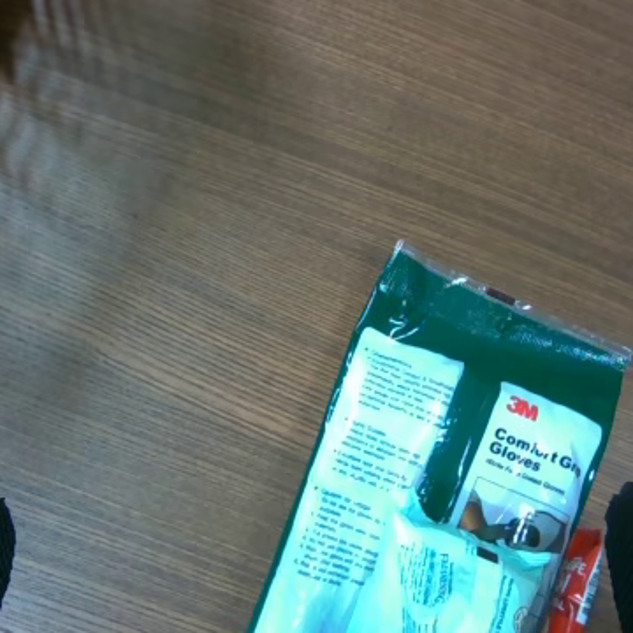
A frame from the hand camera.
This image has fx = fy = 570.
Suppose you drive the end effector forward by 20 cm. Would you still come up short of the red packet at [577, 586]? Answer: no
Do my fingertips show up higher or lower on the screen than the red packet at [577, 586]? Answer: higher
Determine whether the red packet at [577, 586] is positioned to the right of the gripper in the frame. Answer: yes
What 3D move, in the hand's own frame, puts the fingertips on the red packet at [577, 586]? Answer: right: 11.9 cm, down: 14.5 cm, forward: 10.2 cm
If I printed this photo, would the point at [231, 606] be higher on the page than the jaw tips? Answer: no
